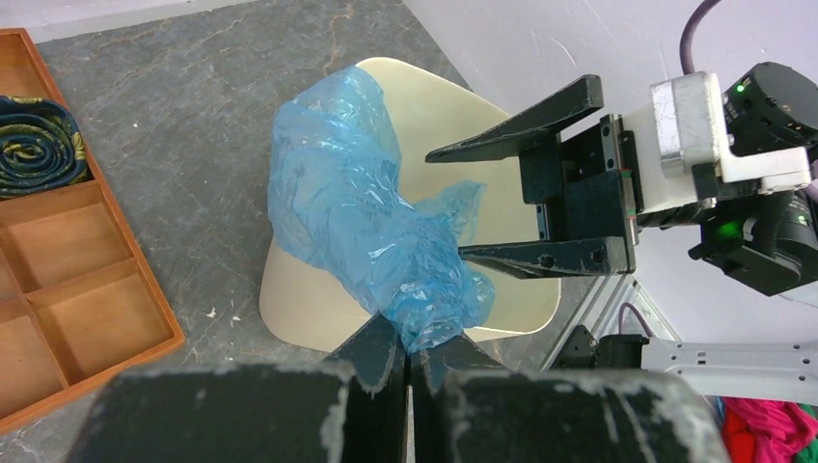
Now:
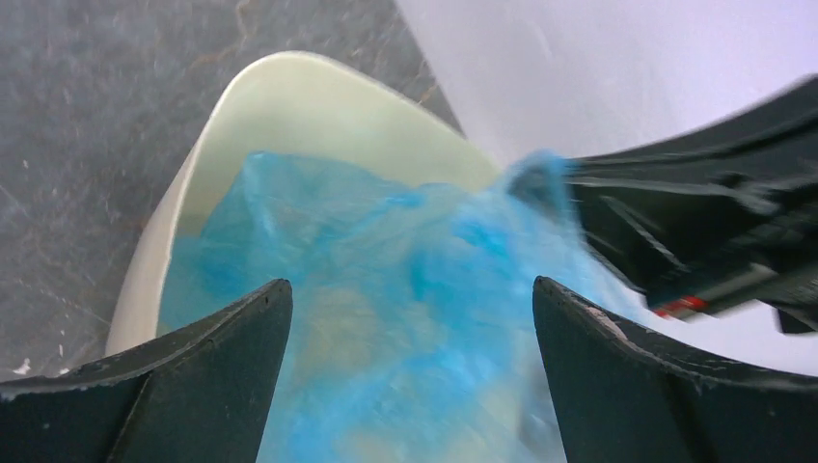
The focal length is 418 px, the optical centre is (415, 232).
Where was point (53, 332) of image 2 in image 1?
[227, 290]
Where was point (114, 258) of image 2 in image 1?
[259, 243]
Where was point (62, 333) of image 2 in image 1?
[232, 291]
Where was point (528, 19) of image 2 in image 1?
[550, 38]
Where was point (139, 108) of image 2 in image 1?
[267, 142]
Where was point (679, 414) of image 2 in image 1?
on the gripper
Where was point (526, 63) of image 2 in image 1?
[555, 73]
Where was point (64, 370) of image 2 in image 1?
[234, 317]
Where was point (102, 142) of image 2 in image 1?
[247, 165]
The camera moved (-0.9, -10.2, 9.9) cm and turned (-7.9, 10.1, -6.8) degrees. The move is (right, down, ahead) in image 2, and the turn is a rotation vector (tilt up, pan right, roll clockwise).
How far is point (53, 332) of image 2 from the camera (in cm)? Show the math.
Same point in image 1: (227, 290)
Lens distortion: small
Without the rotation = (227, 290) rotated by (7.9, -10.1, 6.8) degrees = (129, 206)
Parallax in y = 206 − 332 = -126 px
Pixels from centre = 206 − 232 = -26 px
Depth = (focal length × move down − pixels from centre × move ahead) ÷ parallax = (418 × (-10.2) − (-26) × 9.9) ÷ (-126) = (-4263.6 − (-257.4)) ÷ (-126) = -4006.2 ÷ (-126) = 31.8 cm
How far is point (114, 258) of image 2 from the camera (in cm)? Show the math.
Same point in image 1: (259, 243)
Lens distortion: small
Without the rotation = (259, 243) rotated by (7.9, -10.1, 6.8) degrees = (170, 158)
Parallax in y = 158 − 258 = -100 px
Pixels from centre = 158 − 232 = -74 px
Depth = (focal length × move down − pixels from centre × move ahead) ÷ parallax = (418 × (-10.2) − (-74) × 9.9) ÷ (-100) = (-4263.6 − (-732.6)) ÷ (-100) = -3531 ÷ (-100) = 35.3 cm
